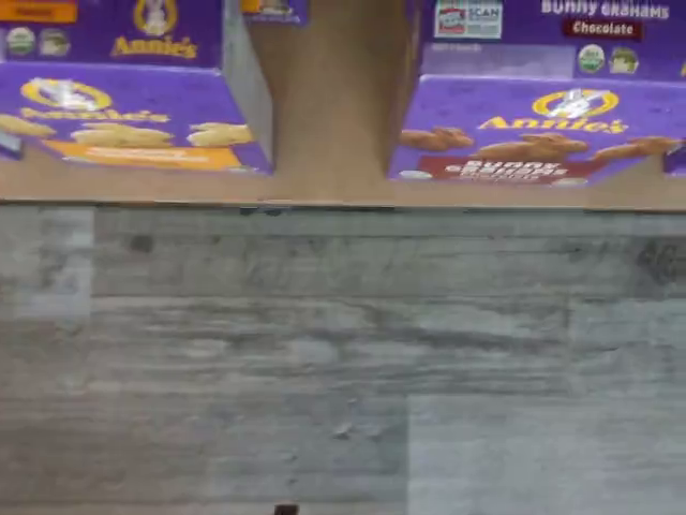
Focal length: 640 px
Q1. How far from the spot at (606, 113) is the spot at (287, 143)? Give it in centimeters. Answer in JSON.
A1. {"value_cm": 22.4}

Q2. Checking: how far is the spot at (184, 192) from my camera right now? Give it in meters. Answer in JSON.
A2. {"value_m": 0.442}

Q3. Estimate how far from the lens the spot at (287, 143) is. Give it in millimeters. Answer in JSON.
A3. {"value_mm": 443}

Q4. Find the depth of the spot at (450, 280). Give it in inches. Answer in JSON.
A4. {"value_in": 20.1}

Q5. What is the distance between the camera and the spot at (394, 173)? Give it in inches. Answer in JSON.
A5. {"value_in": 16.4}

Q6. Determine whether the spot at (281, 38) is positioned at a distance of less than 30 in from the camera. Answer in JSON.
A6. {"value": true}

